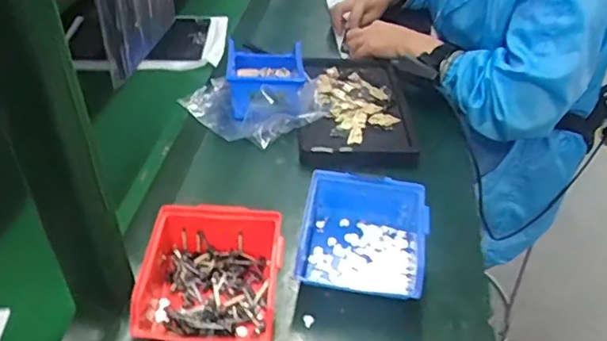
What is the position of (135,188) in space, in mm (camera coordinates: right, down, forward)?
(-210, 22, 686)

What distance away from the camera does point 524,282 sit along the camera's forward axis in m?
1.344

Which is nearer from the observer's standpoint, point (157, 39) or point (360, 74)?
point (157, 39)

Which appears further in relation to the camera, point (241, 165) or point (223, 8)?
point (223, 8)

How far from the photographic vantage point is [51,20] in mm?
355

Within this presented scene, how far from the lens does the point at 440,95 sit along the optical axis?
2.544 ft

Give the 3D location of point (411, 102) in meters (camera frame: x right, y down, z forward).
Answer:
(0.159, -0.100, 0.806)

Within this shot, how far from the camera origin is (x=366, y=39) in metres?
0.860

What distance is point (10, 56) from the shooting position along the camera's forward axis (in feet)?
1.118

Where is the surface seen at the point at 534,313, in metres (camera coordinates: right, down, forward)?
(0.549, 0.340, 1.299)

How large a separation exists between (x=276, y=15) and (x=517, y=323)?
0.960 m

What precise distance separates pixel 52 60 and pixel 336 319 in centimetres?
33.9

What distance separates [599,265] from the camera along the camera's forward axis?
134.7cm

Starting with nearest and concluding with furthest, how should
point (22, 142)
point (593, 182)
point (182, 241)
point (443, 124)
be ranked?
point (22, 142), point (182, 241), point (443, 124), point (593, 182)

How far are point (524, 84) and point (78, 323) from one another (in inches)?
22.52

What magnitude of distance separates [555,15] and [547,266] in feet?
2.912

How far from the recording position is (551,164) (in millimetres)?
868

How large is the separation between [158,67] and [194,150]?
0.698 ft

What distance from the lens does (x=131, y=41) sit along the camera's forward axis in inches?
21.10

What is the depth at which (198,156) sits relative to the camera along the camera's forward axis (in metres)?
0.717

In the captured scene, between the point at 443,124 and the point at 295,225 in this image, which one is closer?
the point at 295,225

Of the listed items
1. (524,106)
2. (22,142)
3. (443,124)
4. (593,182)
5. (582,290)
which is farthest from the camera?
(593,182)

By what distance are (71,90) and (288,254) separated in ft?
0.908
